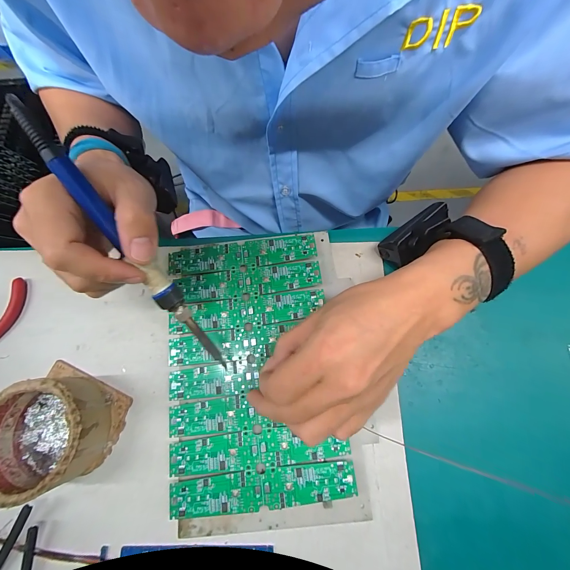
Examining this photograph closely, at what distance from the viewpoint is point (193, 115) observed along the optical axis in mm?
275

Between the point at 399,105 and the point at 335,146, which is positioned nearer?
the point at 399,105

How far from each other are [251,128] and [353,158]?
11.9cm

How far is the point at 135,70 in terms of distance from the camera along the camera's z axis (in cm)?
23.4

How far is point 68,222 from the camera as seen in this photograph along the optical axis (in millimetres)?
160

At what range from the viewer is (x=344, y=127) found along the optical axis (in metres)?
0.276

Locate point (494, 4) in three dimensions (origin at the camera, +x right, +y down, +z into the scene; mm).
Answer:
(135, -180, 173)

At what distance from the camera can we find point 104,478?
0.232 m

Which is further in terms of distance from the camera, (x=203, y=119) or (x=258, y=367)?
(x=203, y=119)

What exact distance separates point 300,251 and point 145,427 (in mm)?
215

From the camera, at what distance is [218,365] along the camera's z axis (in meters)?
0.244

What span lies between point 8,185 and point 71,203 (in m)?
0.520

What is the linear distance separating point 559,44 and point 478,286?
0.164 metres

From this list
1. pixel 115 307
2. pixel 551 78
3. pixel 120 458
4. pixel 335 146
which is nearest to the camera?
pixel 551 78

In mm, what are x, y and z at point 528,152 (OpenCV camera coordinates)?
(205, -111, 227)

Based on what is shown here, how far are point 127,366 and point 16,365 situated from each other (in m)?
0.105

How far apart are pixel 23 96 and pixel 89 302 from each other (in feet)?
2.216

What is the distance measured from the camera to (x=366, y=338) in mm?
172

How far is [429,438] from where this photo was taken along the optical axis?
282 mm

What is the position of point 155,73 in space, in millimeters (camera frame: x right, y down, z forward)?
(-113, -185, 236)

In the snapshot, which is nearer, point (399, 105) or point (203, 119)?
point (399, 105)

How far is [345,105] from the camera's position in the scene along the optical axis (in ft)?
0.818

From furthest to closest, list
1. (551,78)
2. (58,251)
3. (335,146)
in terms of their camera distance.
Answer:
(335,146) > (551,78) > (58,251)
